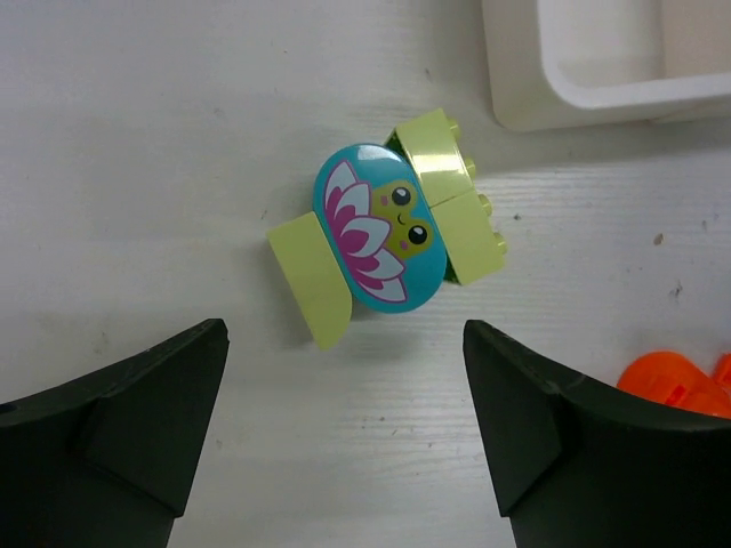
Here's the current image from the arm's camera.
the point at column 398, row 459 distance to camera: 198 millimeters
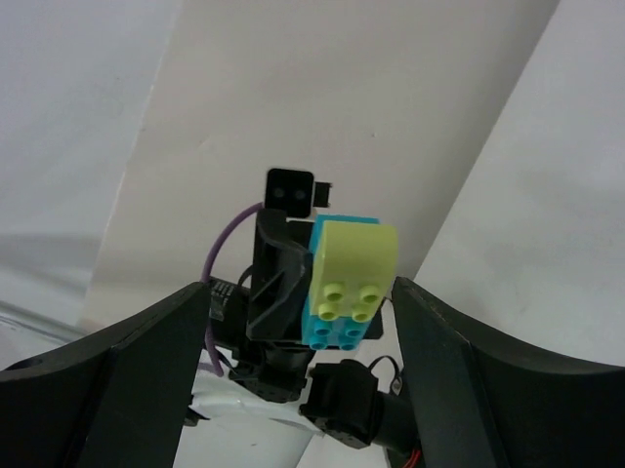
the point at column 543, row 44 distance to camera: 569 millimeters
